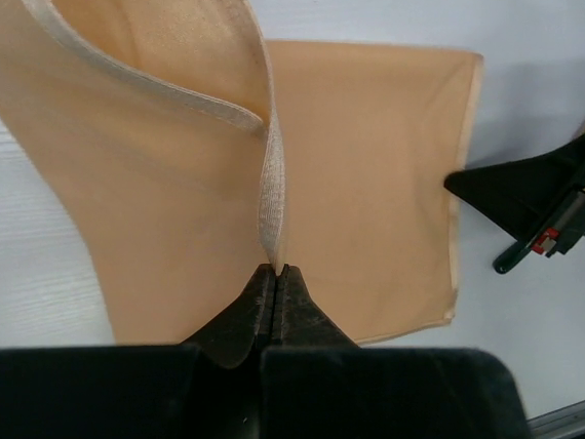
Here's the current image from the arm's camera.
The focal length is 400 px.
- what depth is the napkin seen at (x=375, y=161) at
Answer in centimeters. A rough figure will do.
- Looks like 31 cm.
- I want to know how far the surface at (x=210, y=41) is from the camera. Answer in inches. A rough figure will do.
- 10 in, roughly.
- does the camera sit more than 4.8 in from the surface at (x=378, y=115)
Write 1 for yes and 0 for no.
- 1
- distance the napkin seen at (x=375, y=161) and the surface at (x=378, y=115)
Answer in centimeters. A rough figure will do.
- 3 cm
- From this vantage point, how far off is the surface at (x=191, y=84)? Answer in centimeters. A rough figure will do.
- Looks like 26 cm.
